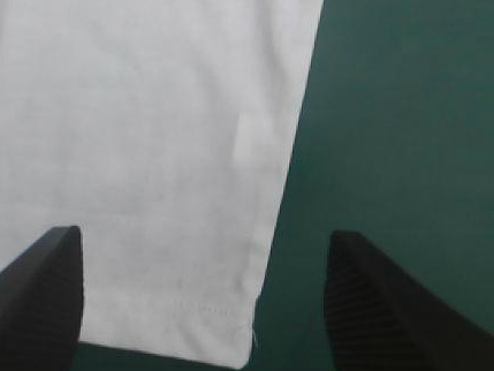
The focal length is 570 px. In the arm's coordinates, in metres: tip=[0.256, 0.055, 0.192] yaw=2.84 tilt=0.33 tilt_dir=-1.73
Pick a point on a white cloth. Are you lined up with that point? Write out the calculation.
White cloth: at (67, 47)
Spot straight below the gripper: (213, 188)
Gap right in the picture ≈ -0.061 m
Gap up in the picture ≈ 0.056 m
Picture right, in the arm's axes = (cos(yaw), sin(yaw)) = (cos(2.84), sin(2.84)) = (-0.955, 0.297)
Picture up, in the arm's axes = (-sin(yaw), cos(yaw)) = (-0.297, -0.955)
Move = gap right × picture right + gap up × picture up = -0.061 × (-0.955, 0.297) + 0.056 × (-0.297, -0.955) = (0.042, -0.072) m
New position = tip + move = (0.256, 0.055) + (0.042, -0.072) = (0.298, -0.017) m
Length of the move = √(0.042² + (-0.072)²) = 0.083 m
Lined up (within 0.02 m)? 0.083 ≥ 0.02, so no
